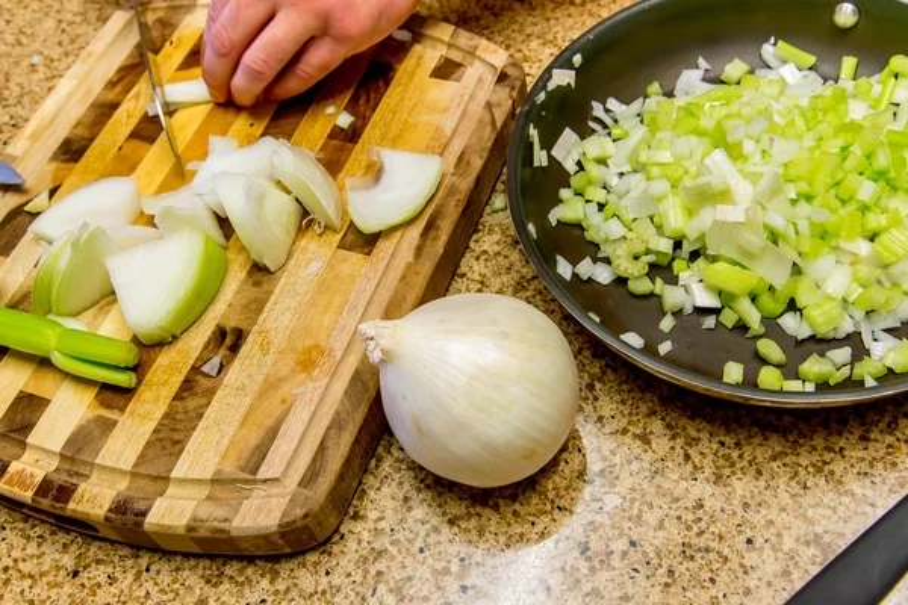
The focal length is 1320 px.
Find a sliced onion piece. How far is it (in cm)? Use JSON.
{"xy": [167, 283], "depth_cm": 58.3}
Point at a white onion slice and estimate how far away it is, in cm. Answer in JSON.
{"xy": [91, 207], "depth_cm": 62.2}
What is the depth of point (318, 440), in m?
0.548
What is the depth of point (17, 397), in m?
0.583
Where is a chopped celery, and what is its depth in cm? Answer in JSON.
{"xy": [730, 279], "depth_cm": 56.5}
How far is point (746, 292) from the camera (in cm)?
56.9
